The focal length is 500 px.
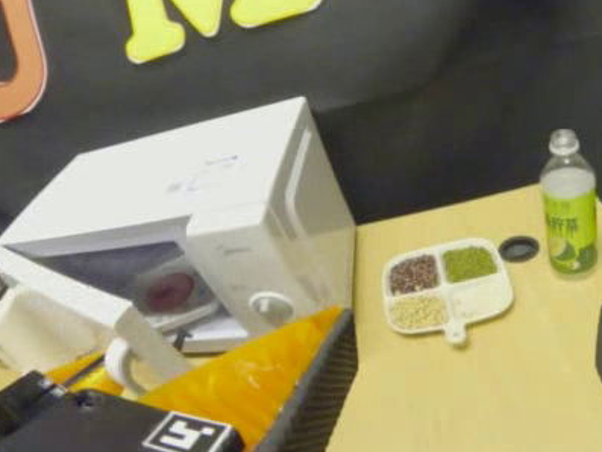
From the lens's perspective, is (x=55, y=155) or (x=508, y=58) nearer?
(x=508, y=58)

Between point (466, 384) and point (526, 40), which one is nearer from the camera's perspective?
point (466, 384)

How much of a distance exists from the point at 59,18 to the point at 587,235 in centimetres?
95.4

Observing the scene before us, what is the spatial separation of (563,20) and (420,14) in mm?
252

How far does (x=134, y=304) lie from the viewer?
715mm

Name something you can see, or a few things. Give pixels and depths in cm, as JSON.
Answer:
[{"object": "small black cap", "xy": [519, 247], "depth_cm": 60.3}, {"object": "microwave", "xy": [196, 208], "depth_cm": 47.8}, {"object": "bottle", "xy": [567, 208], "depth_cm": 45.8}]

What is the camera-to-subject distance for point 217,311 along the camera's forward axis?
2.180ft

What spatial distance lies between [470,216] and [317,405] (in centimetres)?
65.4

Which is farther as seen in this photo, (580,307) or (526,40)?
(526,40)

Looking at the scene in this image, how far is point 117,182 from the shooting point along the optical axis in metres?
0.618

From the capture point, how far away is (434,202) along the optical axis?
89.7cm

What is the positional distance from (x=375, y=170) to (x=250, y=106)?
0.262 metres

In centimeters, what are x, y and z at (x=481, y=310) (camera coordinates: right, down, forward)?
(20.3, 11.8, 53.3)

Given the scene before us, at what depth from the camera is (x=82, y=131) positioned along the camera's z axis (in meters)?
0.891

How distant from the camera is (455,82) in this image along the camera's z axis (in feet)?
2.463

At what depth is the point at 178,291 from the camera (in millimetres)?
709

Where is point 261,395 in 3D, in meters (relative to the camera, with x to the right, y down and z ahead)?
(-0.012, 0.045, 0.109)

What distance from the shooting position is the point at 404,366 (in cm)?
52.6
